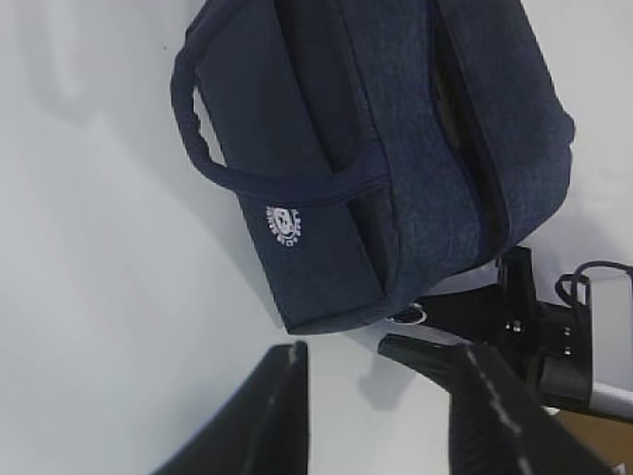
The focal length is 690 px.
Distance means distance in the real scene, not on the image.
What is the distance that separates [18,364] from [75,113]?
6.25 inches

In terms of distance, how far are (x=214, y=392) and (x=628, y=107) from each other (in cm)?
46.0

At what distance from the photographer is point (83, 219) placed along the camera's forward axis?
0.446 m

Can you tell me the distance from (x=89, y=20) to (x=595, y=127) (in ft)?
1.420

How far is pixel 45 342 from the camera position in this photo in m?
0.425

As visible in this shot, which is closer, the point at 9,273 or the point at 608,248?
the point at 9,273

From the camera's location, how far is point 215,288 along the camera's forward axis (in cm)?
46.3

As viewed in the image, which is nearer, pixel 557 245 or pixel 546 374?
pixel 546 374

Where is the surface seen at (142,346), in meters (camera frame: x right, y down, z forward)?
(-0.107, 0.067, 0.442)

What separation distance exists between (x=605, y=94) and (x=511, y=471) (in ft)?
2.041

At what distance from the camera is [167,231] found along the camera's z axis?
0.461m

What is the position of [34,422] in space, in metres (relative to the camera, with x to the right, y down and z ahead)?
(-0.160, 0.105, 0.415)

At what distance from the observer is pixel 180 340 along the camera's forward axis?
45.0cm

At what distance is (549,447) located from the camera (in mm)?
84

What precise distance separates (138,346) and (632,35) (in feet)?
1.775

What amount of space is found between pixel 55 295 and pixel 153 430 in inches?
3.95

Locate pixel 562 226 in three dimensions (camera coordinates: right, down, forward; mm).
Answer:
(208, -9, 573)

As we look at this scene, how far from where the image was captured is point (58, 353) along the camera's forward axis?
42.6 cm

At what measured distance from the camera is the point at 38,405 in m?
0.418

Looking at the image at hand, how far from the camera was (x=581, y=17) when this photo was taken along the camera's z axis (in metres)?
0.639
